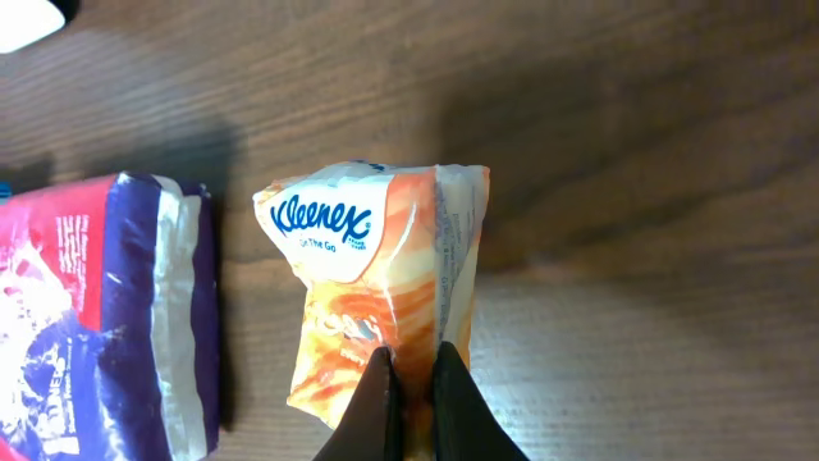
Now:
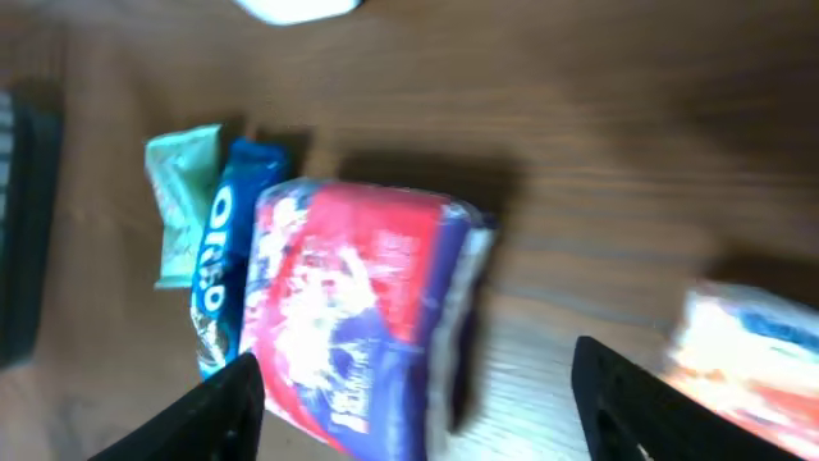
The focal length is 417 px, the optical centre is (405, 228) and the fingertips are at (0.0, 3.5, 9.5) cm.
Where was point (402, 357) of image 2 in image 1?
[97, 349]
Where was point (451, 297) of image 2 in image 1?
[151, 270]
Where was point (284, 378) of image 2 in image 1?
out of view
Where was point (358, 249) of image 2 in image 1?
[40, 244]
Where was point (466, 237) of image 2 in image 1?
[159, 203]
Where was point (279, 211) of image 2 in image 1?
out of view
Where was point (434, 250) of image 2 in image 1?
[106, 219]
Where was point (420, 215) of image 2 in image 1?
[95, 189]
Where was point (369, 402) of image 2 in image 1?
[73, 414]
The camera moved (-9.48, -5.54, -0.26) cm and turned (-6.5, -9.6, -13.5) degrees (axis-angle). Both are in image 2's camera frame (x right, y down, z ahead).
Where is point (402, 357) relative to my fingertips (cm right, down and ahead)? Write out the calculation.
Match in image 1: (97, 349)
Lens distortion: small
Corrected for the turn = (97, 349) rotated by (6.5, 9.6, 13.5) degrees = (186, 232)
Parallax in x = 186 − 402 = -216 px
Pixels from centre = 186 − 405 = -219 px
Depth = (focal length × move right − pixels from centre × move ahead) / parallax = (417 × (-9.48) − (-219) × (-0.26)) / (-216) = (-3953.16 − 56.94) / (-216) = -4010.1 / (-216) = 18.6 cm
Right of the camera = (x − centre x) × depth / focal length = (402 − 405) × 18.6 / 417 = -0.1 cm
Down from the camera = (y − centre y) × depth / focal length = (357 − 228) × 18.6 / 417 = 5.8 cm
Offset = (right, down, depth) − fingertips = (-0.1, 5.8, 18.6) − (0.0, 3.5, 9.5) = (-0.1, 2.3, 9.1) cm
Would closing now pinch that exact spot? no
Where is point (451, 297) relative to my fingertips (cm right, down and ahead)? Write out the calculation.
Match in image 1: (151, 270)
Lens distortion: small
Corrected for the turn = (151, 270) rotated by (6.5, 9.6, 13.5) degrees = (240, 174)
Parallax in x = 240 − 451 = -211 px
Pixels from centre = 240 − 405 = -165 px
Depth = (focal length × move right − pixels from centre × move ahead) / parallax = (417 × (-9.48) − (-165) × (-0.26)) / (-211) = (-3953.16 − 42.9) / (-211) = -3996.06 / (-211) = 18.9 cm
Right of the camera = (x − centre x) × depth / focal length = (451 − 405) × 18.9 / 417 = 2.1 cm
Down from the camera = (y − centre y) × depth / focal length = (297 − 228) × 18.9 / 417 = 3.1 cm
Offset = (right, down, depth) − fingertips = (2.1, 3.1, 18.9) − (0.0, 3.5, 9.5) = (2.1, -0.4, 9.4) cm
Would closing now pinch that exact spot? no
